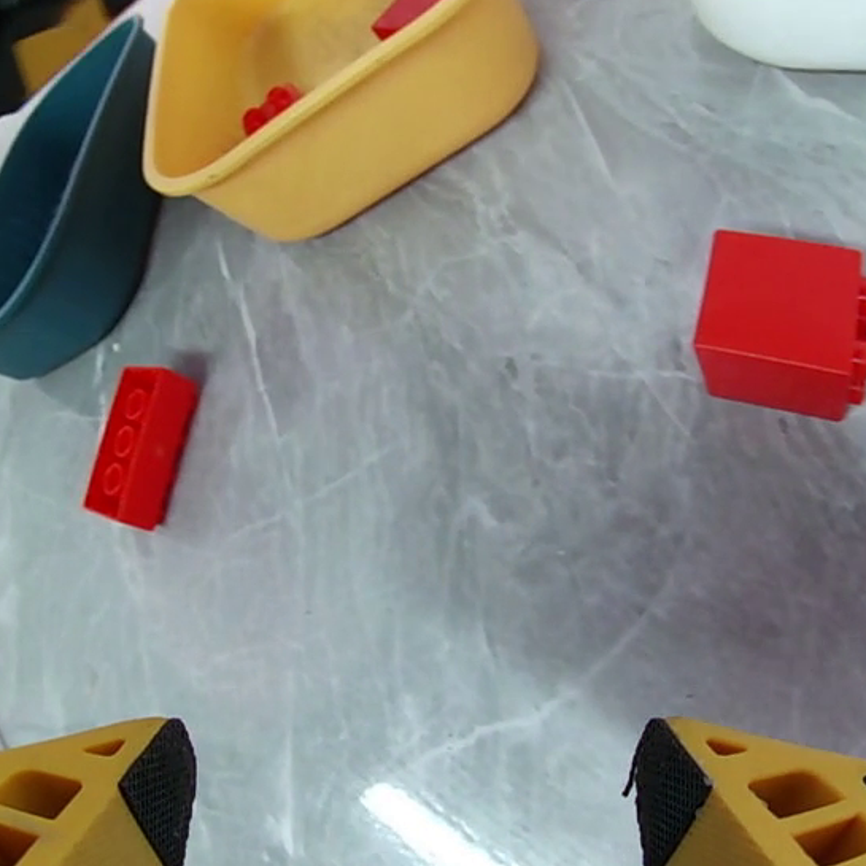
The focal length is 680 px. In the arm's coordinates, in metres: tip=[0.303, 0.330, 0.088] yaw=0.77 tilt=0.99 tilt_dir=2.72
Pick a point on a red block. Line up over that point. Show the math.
Red block: at (780, 324)
Going straight down, the gripper lands at: (576, 727)
Offset right in the image ≈ 0.066 m
Offset up in the image ≈ 0.080 m
Image right, in the arm's axes = (cos(yaw), sin(yaw)) = (cos(0.77), sin(0.77)) = (0.718, 0.696)
Image up, in the arm's axes = (-sin(yaw), cos(yaw)) = (-0.696, 0.718)
Move = offset right × image right + offset up × image up = 0.066 × (0.718, 0.696) + 0.080 × (-0.696, 0.718) = (-0.008, 0.103) m
New position = tip + move = (0.303, 0.330) + (-0.008, 0.103) = (0.295, 0.433) m
Distance to move = √((-0.008)² + 0.103²) = 0.103 m
Lined up before the move (within 0.02 m)? 0.103 ≥ 0.02, so no
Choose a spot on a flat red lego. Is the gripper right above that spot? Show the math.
Flat red lego: at (140, 445)
Going straight down, the gripper lands at: (576, 727)
Offset right in the image ≈ -0.154 m
Offset up in the image ≈ 0.101 m
Image right, in the arm's axes = (cos(yaw), sin(yaw)) = (cos(0.77), sin(0.77)) = (0.718, 0.696)
Image up, in the arm's axes = (-sin(yaw), cos(yaw)) = (-0.696, 0.718)
Move = offset right × image right + offset up × image up = -0.154 × (0.718, 0.696) + 0.101 × (-0.696, 0.718) = (-0.181, -0.035) m
New position = tip + move = (0.303, 0.330) + (-0.181, -0.035) = (0.122, 0.295) m
Distance to move = √((-0.181)² + (-0.035)²) = 0.184 m
Lined up (within 0.02 m)? 0.184 ≥ 0.02, so no
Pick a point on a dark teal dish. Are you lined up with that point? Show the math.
Dark teal dish: at (57, 239)
Going straight down, the gripper lands at: (576, 727)
Offset right in the image ≈ -0.199 m
Offset up in the image ≈ 0.200 m
Image right, in the arm's axes = (cos(yaw), sin(yaw)) = (cos(0.77), sin(0.77)) = (0.718, 0.696)
Image up, in the arm's axes = (-sin(yaw), cos(yaw)) = (-0.696, 0.718)
Move = offset right × image right + offset up × image up = -0.199 × (0.718, 0.696) + 0.200 × (-0.696, 0.718) = (-0.282, 0.005) m
New position = tip + move = (0.303, 0.330) + (-0.282, 0.005) = (0.021, 0.335) m
Distance to move = √((-0.282)² + 0.005²) = 0.282 m
Lined up (within 0.02 m)? 0.282 ≥ 0.02, so no
